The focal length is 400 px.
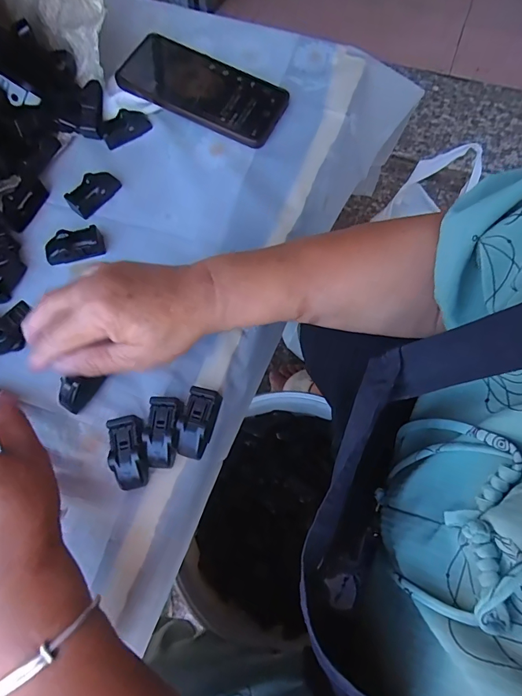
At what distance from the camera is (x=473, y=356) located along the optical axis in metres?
0.190

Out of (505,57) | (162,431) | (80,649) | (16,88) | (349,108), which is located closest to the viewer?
(80,649)

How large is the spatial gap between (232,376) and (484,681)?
8.88 inches

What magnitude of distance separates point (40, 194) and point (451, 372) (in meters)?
0.386

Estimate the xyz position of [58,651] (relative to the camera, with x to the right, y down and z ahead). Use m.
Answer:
(-0.100, 0.149, 0.197)

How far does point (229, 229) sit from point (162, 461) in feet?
0.675

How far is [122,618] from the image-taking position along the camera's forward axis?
0.259 meters

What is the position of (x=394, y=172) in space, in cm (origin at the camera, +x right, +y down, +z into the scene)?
(33.9, -44.4, 101.3)

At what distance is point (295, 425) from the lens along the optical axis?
21.99 inches

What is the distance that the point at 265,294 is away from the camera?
0.284 m

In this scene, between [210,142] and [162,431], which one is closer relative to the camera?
[162,431]

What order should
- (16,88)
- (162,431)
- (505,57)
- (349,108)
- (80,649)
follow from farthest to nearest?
(505,57)
(349,108)
(16,88)
(162,431)
(80,649)

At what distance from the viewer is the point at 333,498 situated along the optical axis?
0.208 m

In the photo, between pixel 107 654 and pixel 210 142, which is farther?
pixel 210 142

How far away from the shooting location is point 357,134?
431 mm

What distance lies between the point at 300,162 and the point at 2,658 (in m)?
0.418

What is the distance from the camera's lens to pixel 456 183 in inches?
38.56

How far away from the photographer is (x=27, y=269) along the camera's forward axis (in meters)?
0.356

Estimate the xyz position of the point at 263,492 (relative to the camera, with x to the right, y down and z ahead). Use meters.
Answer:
(0.003, 0.185, 0.513)

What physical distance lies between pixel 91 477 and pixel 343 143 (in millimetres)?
391

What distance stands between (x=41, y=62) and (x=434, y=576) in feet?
1.749

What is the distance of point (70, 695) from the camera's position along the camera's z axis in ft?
0.618

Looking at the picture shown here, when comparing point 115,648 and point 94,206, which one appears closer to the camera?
point 115,648
